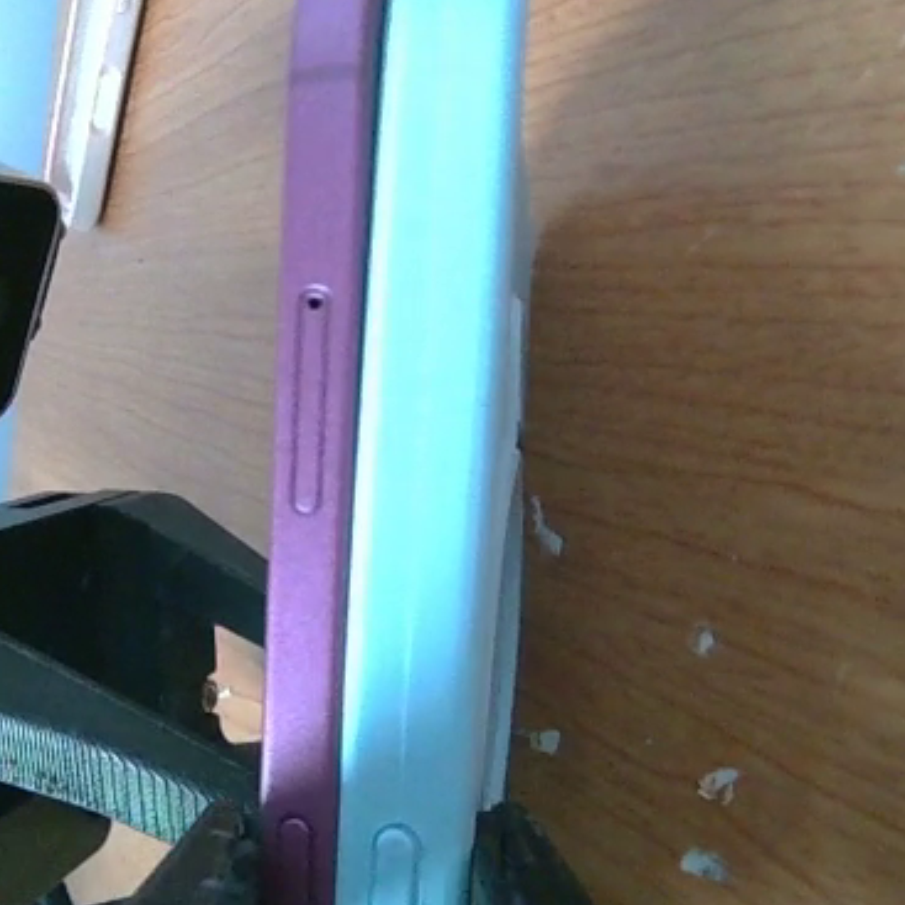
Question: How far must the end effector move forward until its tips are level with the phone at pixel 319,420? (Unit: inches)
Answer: 0.2

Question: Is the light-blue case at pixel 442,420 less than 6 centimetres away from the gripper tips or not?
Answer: yep

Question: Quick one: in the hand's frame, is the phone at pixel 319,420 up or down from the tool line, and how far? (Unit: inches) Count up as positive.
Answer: 1.7

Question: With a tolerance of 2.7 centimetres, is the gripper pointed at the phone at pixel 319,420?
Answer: nope

